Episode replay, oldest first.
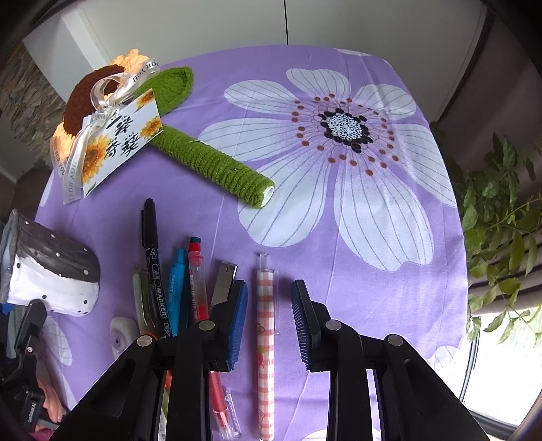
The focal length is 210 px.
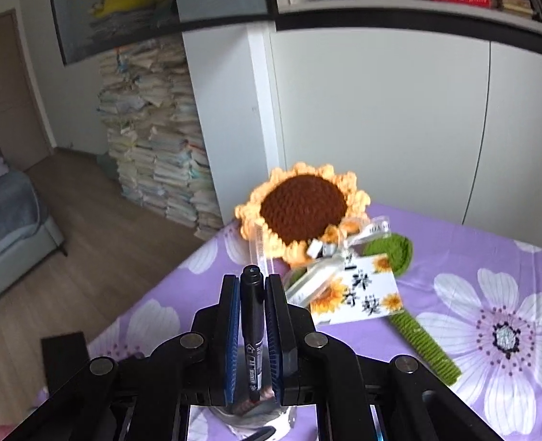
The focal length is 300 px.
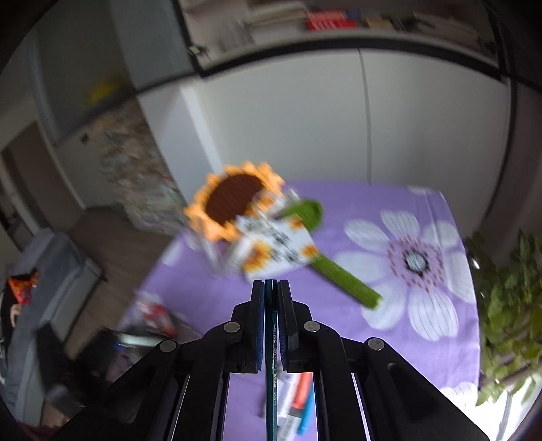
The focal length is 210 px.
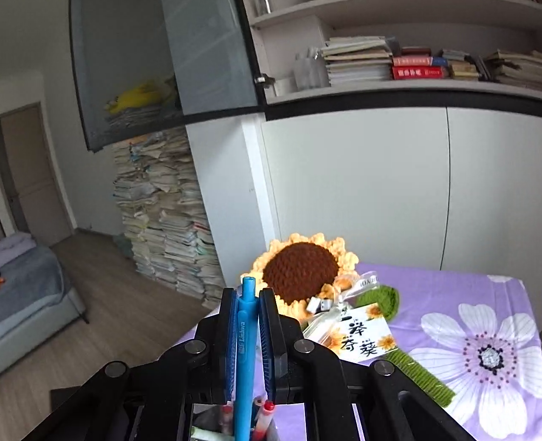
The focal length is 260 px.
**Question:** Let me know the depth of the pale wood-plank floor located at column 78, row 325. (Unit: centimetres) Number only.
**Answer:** 112.9

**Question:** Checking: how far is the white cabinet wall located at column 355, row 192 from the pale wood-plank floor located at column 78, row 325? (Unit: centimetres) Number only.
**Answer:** 156.5

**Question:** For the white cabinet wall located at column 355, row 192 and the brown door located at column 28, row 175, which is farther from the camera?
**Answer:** brown door

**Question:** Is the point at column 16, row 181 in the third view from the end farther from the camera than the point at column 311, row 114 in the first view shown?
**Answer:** Yes

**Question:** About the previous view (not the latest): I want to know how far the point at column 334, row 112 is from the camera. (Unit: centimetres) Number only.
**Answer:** 50.3

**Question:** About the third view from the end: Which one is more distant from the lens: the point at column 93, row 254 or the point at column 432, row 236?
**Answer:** point at column 93, row 254

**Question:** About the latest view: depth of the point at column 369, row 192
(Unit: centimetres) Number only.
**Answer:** 65.5

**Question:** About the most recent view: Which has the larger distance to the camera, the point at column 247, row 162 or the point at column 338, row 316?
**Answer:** point at column 247, row 162

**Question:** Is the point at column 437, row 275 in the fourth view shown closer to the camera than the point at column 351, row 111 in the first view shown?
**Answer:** No

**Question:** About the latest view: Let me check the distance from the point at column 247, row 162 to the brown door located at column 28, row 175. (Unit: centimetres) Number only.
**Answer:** 359.6

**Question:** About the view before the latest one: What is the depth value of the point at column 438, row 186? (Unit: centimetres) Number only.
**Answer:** 52.4

